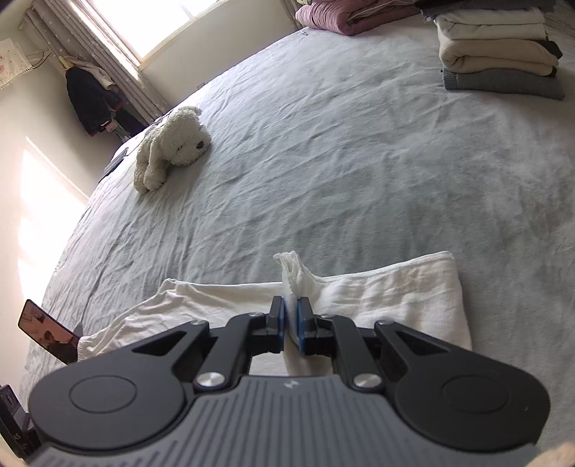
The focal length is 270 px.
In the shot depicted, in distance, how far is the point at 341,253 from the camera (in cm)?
23.8

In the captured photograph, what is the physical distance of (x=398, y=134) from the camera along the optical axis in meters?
0.293

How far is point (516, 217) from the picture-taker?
164 millimetres

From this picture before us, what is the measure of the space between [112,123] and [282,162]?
248.1cm

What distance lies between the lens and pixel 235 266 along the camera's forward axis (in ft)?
0.984

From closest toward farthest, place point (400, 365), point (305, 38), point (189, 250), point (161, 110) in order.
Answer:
point (400, 365) < point (189, 250) < point (305, 38) < point (161, 110)

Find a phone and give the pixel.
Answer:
(49, 332)

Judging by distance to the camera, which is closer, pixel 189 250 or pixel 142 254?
pixel 189 250

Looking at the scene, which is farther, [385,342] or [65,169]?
[65,169]

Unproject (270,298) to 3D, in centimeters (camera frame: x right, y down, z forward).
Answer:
(-1.8, 5.5, 24.1)

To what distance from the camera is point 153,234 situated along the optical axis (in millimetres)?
460

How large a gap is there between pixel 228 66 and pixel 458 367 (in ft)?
8.642

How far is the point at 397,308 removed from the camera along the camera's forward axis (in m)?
0.155

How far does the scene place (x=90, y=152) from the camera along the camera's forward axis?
1.878 metres

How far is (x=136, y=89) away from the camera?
1.901 metres

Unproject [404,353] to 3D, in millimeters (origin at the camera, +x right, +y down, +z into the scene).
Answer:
(32, 32, 65)

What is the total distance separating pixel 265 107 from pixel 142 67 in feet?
7.562

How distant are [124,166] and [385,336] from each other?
144.6 cm
